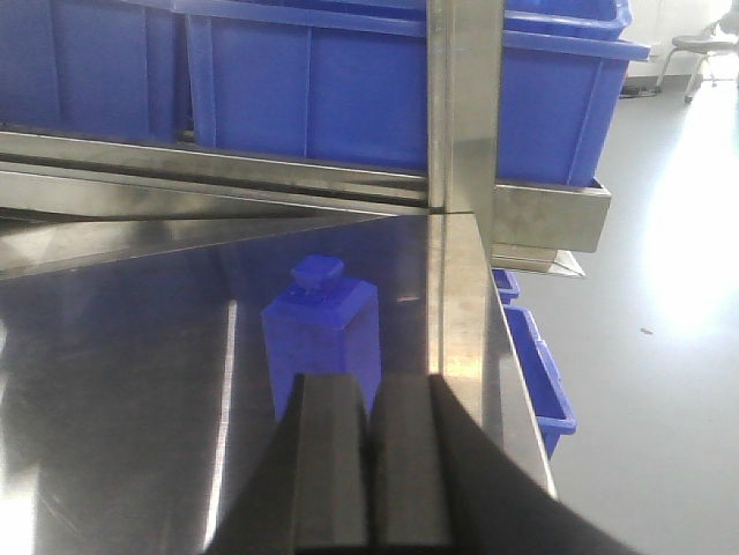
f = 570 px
Prompt: From this vantage point, how far off is the square steel post at (462, 104)?
[1] 206.9 cm [2] 410.7 cm [3] 52.5 cm [4] 104.3 cm
Response: 3

Prompt: Where along the depth axis is point (109, 183), counting from the camera?
[1] 37.3 cm [2] 23.6 cm [3] 58.9 cm
Response: 3

Prompt: Point (20, 345) or point (81, 512), farther from camera?
[1] point (20, 345) [2] point (81, 512)
Response: 1

Prompt: From the camera, how far is point (185, 467)?
[1] 55.7 cm [2] 29.0 cm
Response: 2

Prompt: Of point (551, 147) and point (105, 362), which is a longer way from the camera?
[1] point (551, 147) [2] point (105, 362)
Response: 1

